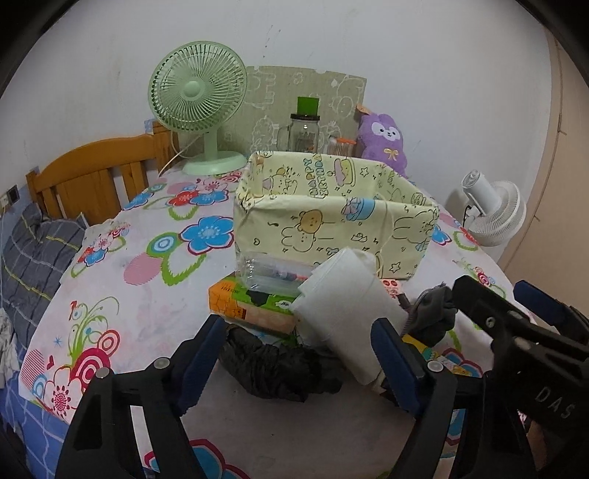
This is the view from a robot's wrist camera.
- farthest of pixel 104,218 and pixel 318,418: Pixel 104,218.
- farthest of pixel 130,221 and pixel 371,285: Pixel 130,221.
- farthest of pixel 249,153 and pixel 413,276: Pixel 249,153.
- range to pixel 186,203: 36.6 centimeters.
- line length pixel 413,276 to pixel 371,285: 13.0 centimeters.
